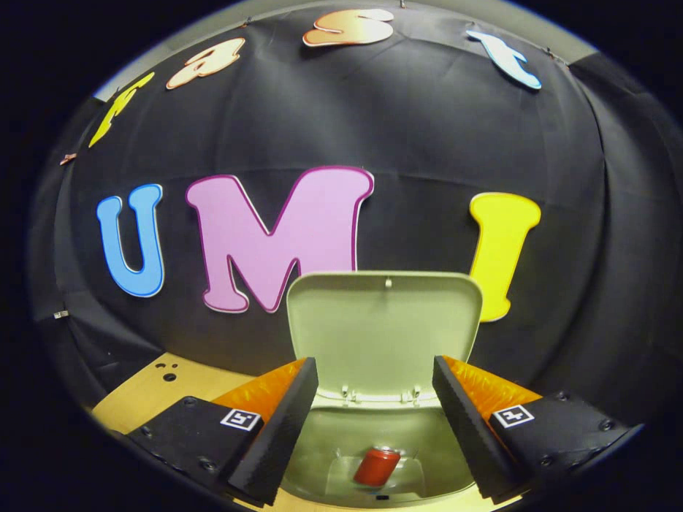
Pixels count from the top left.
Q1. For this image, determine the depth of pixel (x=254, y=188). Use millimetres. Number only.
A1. 359

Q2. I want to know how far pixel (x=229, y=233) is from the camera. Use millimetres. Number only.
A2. 384

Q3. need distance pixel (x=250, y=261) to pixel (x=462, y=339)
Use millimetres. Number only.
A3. 356

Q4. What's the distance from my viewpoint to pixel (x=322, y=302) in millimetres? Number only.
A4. 210

